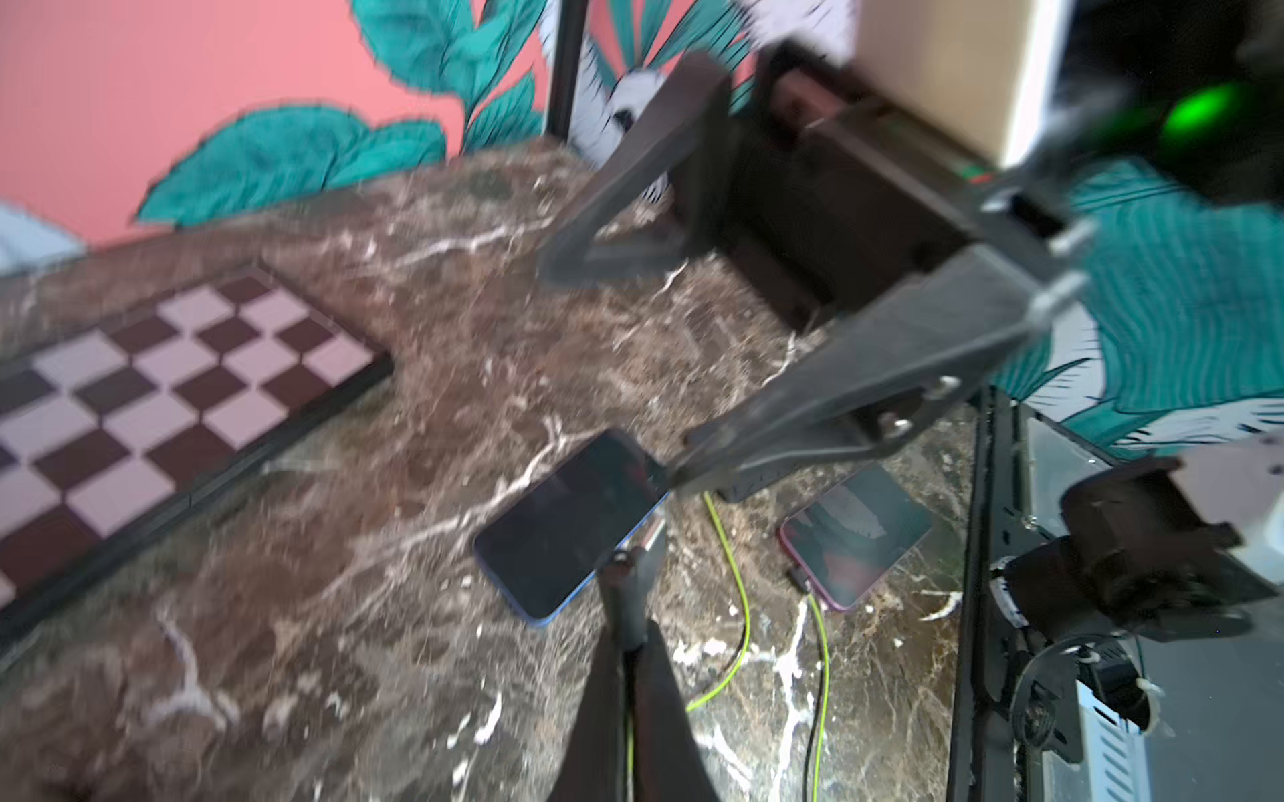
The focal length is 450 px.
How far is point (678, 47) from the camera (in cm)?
61.7
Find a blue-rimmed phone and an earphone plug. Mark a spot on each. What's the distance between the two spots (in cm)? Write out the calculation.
Blue-rimmed phone: pixel (571, 520), depth ≈ 32.3 cm
Earphone plug: pixel (634, 571), depth ≈ 7.8 cm
Gap across the image ≈ 7.3 cm
Depth gap = 32.3 - 7.8 = 24.5 cm
Total distance = √(gap across the image² + depth gap²) = √(7.3² + 24.5²) = 25.6 cm
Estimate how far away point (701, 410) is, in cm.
42.7
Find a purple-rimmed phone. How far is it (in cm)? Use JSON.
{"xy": [854, 534], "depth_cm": 37.4}
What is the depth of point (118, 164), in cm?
37.4
